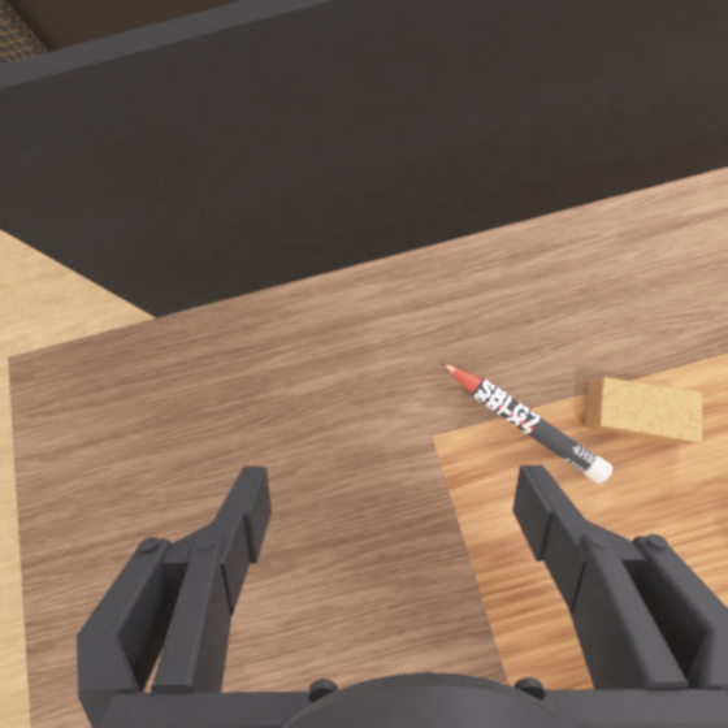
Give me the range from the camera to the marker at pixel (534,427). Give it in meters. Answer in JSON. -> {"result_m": 0.297}
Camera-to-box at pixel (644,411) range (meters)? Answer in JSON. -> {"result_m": 0.287}
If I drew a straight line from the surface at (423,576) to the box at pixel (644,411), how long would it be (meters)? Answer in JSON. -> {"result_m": 0.198}
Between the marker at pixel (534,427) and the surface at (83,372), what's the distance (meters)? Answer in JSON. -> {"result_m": 0.368}
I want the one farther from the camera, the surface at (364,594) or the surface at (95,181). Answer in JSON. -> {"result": "surface at (95,181)"}
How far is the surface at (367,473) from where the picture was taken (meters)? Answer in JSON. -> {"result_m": 0.312}
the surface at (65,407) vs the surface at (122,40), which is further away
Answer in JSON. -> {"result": "surface at (65,407)"}
